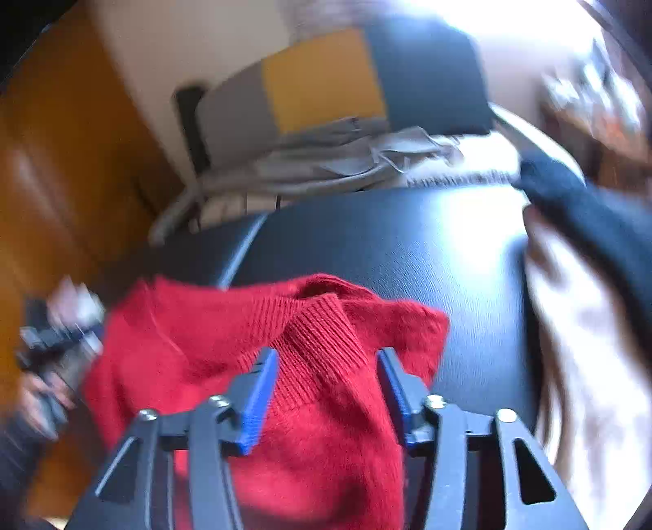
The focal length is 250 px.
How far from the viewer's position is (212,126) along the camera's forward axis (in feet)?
2.679

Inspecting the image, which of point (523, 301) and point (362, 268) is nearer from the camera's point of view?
point (523, 301)

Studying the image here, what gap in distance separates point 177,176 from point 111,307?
1168mm

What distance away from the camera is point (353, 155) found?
64.0 cm

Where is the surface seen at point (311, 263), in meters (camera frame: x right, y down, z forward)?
(-0.015, -0.026, 0.297)

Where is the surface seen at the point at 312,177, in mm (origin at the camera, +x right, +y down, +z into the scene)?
(-33, -292, 631)

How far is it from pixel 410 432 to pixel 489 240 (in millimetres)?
242

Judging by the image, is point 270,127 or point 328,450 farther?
point 270,127

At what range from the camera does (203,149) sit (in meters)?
0.926

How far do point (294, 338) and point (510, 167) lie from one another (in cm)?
63.9

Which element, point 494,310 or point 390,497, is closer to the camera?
point 390,497

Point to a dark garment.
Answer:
(591,220)

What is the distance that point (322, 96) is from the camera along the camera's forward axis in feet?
2.160

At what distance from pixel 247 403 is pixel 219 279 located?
302 mm

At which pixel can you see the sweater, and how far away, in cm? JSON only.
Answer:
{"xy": [299, 363], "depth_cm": 17.1}

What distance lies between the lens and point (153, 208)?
1.079 m

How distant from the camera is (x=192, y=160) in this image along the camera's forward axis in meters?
0.995

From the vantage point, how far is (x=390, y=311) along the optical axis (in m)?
0.186

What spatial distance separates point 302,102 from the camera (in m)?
0.687
